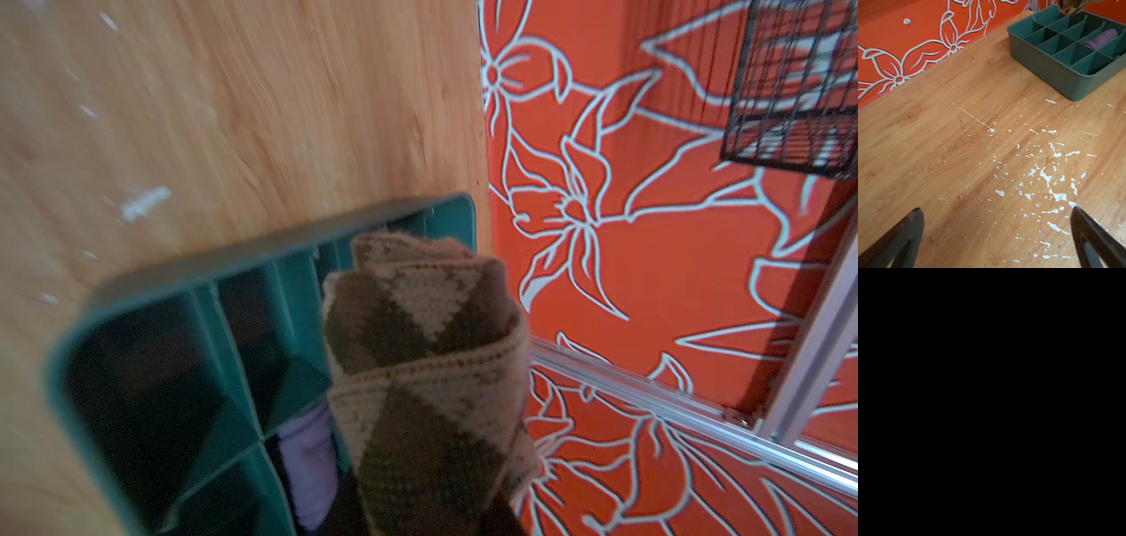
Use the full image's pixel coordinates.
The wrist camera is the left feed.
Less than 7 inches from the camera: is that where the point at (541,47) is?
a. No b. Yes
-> a
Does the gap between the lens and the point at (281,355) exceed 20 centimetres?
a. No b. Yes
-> b
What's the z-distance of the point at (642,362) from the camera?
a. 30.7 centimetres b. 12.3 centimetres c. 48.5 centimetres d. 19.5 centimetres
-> c
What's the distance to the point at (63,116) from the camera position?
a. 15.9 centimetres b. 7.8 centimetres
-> a
